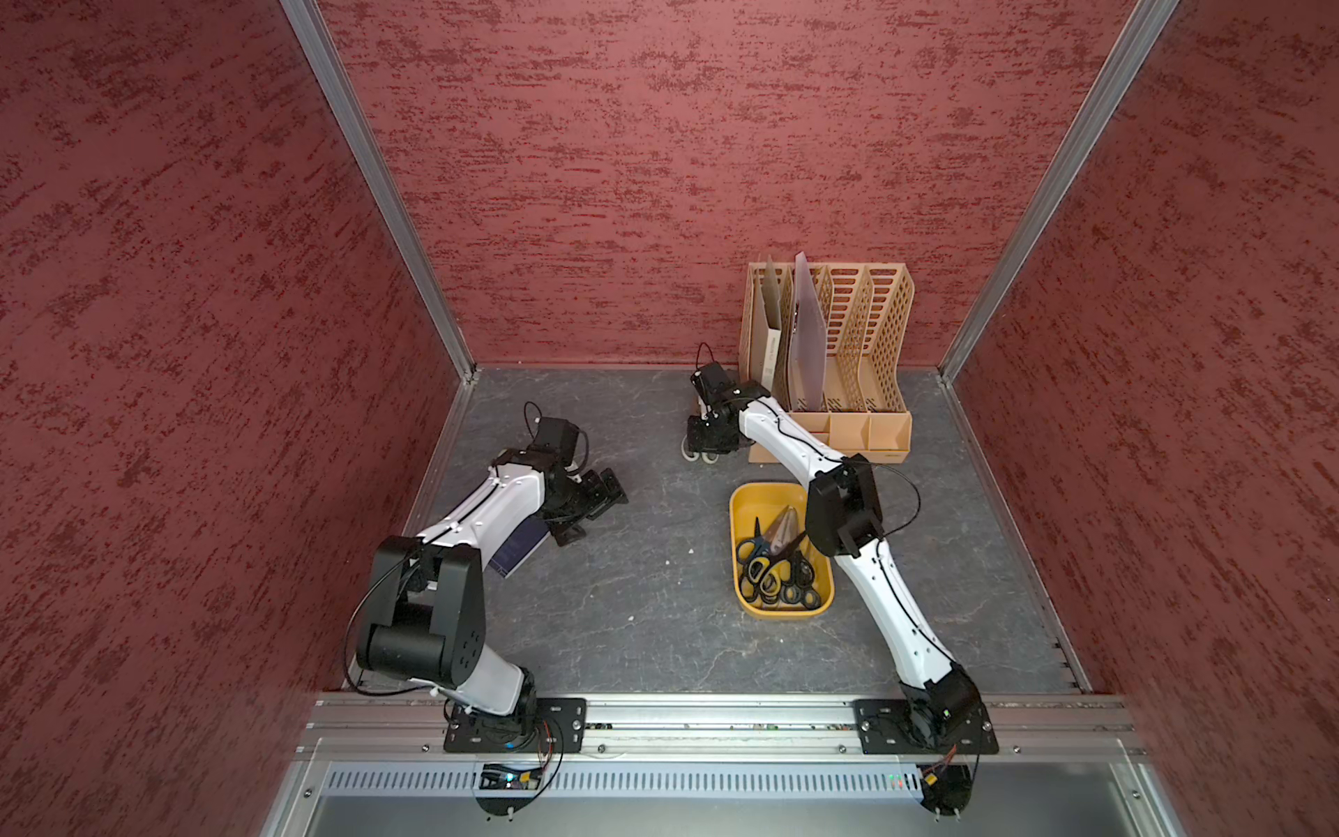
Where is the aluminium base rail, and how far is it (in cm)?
(644, 724), 77.2 cm
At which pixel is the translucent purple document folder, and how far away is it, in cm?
(808, 383), 119.0 cm
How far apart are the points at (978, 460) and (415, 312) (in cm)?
126.1
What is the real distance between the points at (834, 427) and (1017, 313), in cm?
44.1
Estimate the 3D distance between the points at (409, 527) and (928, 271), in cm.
119.5
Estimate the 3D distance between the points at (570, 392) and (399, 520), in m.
0.437
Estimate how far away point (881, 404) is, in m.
1.165
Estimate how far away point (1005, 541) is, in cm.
97.2
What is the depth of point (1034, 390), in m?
0.982
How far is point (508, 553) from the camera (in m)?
0.923
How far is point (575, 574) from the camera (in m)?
0.910
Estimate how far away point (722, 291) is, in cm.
110.9
